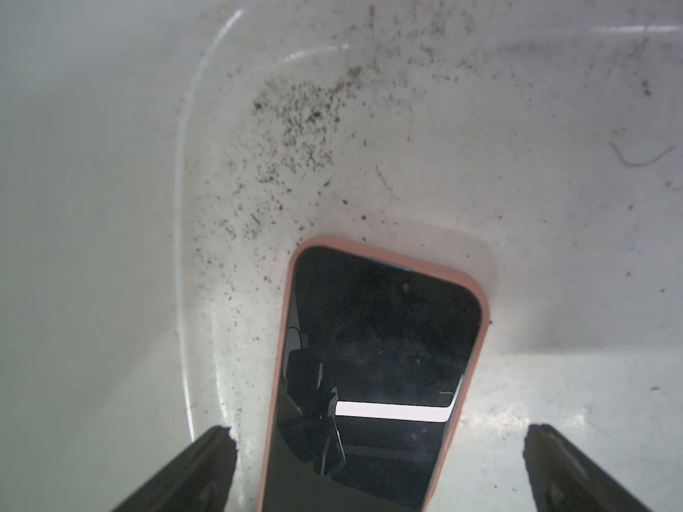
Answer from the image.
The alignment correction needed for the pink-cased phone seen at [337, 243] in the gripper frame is 2 centimetres to the left and 4 centimetres up.
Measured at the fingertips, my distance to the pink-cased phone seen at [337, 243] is 6 centimetres.
